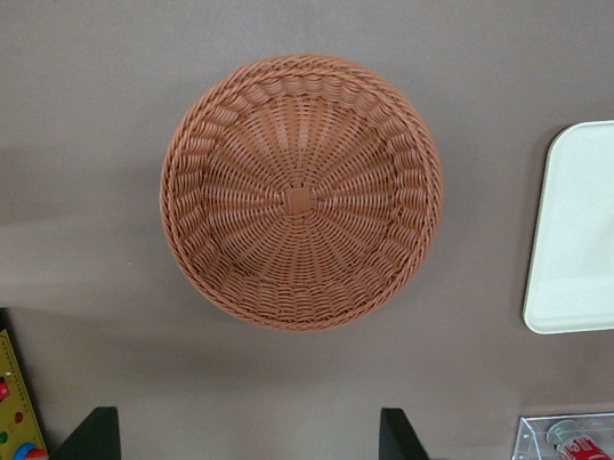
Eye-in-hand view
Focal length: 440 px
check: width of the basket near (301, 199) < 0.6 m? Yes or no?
yes
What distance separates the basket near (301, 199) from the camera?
Looks like 0.50 m.
